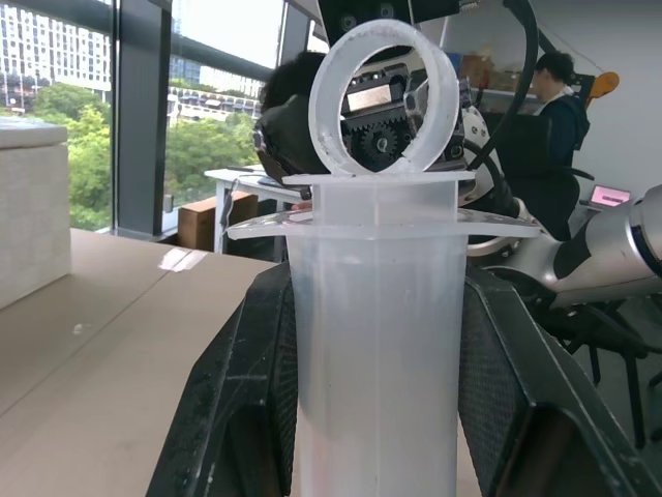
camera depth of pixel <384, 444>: 8.2 cm
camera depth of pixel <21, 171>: 36.6 cm
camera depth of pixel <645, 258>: 27.0 cm
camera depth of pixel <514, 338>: 6.4 cm
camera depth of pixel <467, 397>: 7.9 cm
